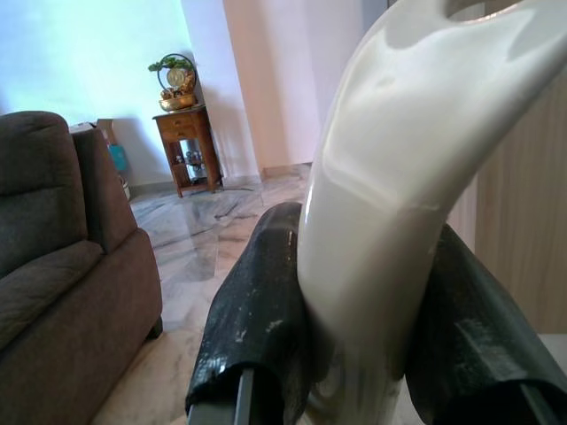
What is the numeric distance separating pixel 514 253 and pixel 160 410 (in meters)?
1.149

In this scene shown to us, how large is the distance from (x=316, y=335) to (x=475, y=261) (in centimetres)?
3.1

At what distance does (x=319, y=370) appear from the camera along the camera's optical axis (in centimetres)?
6.6

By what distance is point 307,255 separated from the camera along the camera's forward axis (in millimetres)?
61

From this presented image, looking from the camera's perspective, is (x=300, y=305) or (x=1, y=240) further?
(x=1, y=240)

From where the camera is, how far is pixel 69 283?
0.948 metres

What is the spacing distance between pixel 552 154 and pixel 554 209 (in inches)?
6.01

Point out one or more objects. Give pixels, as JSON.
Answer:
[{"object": "pale handle", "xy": [380, 177]}]

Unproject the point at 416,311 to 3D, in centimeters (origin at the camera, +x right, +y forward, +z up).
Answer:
(2.3, 6.2, -1.8)

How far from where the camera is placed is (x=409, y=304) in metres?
0.060

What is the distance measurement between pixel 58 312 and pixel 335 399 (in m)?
1.048

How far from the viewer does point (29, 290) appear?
876 mm

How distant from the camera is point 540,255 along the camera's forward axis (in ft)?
3.297

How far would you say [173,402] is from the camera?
1.119 meters

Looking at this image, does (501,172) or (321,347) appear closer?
(321,347)

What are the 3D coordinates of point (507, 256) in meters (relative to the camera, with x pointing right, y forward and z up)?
(0.639, 1.026, -0.143)

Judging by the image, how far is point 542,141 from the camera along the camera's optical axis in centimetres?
88.6

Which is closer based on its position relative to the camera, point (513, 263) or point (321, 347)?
point (321, 347)
